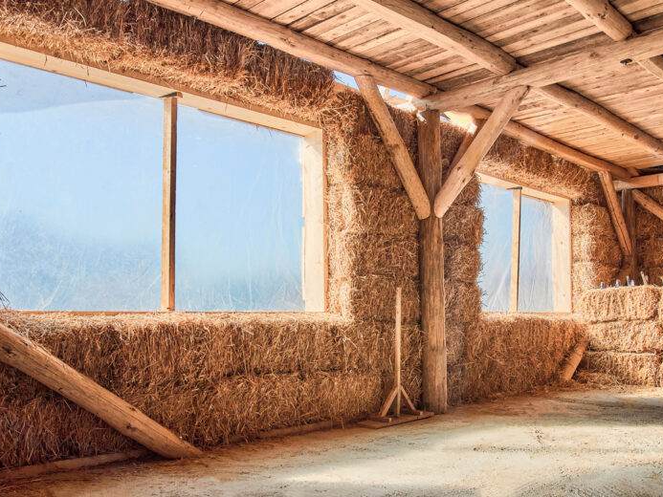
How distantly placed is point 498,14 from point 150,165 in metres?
2.63

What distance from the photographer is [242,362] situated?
4.48 m

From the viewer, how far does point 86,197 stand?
4247 millimetres

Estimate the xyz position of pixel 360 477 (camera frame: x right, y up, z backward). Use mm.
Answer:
(155, -1235, -3495)

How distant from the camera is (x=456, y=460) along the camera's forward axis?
12.8ft

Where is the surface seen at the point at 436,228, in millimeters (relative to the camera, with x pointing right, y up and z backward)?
(952, 178, -5874)

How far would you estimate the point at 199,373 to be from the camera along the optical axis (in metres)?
4.24

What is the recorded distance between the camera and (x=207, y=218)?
5.00 metres

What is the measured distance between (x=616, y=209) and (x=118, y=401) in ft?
23.9

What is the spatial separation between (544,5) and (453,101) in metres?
1.59

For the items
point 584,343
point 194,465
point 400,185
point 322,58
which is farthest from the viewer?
point 584,343

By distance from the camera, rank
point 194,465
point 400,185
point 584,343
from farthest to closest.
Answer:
point 584,343, point 400,185, point 194,465

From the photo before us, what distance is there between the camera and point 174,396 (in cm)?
408

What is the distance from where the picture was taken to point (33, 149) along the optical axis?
3.95 meters

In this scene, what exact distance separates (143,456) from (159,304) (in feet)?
3.55

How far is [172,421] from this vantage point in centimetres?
406

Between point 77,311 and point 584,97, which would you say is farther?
point 584,97

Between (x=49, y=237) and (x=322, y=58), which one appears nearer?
(x=49, y=237)

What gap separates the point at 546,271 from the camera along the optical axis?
9.21 m

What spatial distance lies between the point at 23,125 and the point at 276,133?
2137mm

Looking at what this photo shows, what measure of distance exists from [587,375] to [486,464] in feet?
15.0

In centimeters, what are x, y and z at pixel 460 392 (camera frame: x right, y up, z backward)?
(124, -138, -623)

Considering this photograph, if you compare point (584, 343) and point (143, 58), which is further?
point (584, 343)
